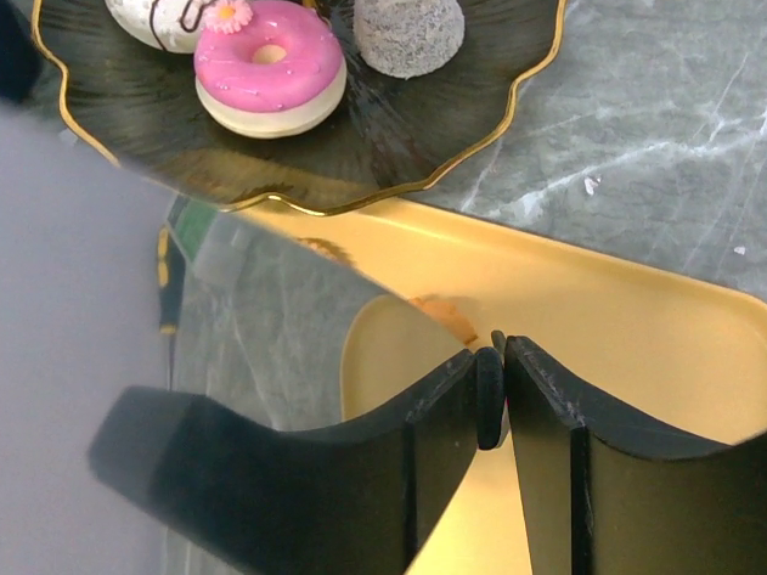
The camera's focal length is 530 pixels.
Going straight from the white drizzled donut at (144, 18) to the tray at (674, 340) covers twenty-eight centimetres.
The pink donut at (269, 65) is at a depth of twenty-three centimetres.
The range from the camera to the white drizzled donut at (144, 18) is twenty-four centimetres.
